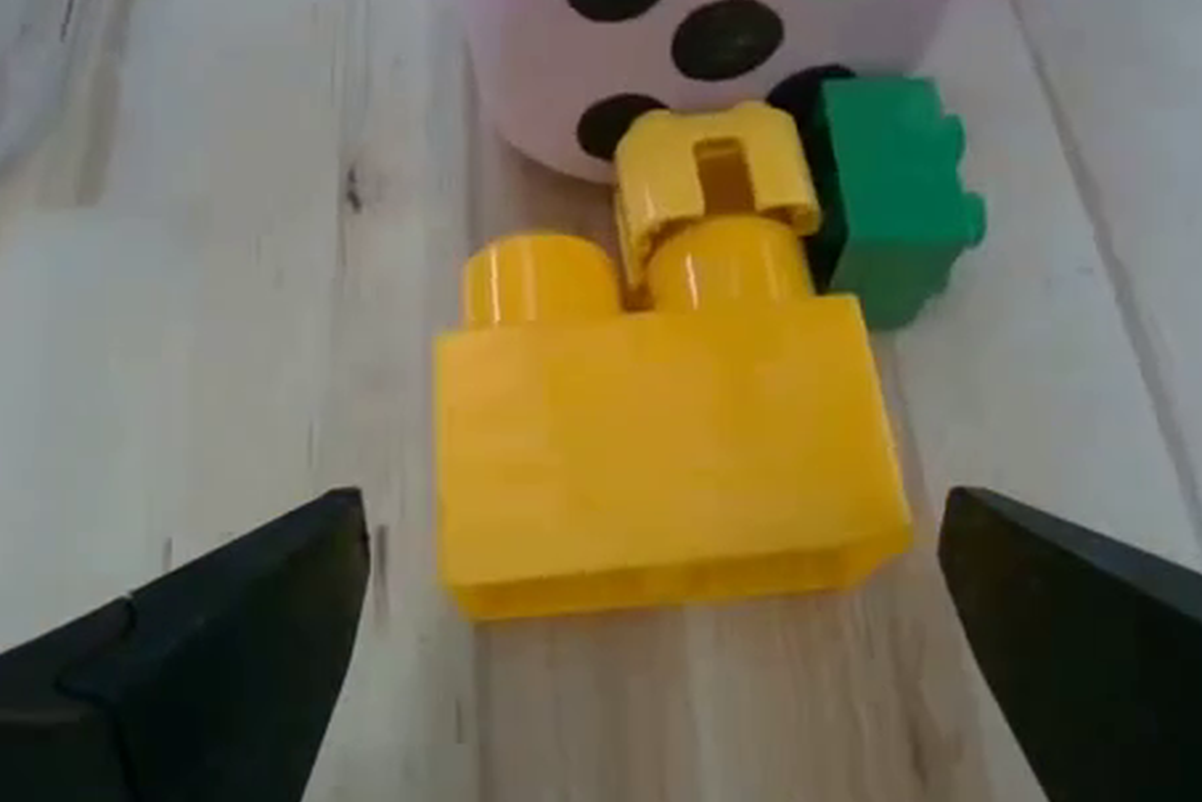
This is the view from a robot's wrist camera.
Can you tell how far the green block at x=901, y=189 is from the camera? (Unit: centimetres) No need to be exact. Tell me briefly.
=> Seen from the camera, the green block at x=901, y=189 lies at a depth of 13 centimetres.
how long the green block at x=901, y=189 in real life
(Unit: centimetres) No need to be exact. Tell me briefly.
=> In real life, the green block at x=901, y=189 is about 4 centimetres long.
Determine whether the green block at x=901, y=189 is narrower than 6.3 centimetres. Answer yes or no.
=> Yes.
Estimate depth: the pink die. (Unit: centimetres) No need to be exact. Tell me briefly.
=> The pink die sits 13 centimetres from the camera.
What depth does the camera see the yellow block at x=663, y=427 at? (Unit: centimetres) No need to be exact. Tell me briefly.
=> Relative to the camera, the yellow block at x=663, y=427 sits at a depth of 12 centimetres.
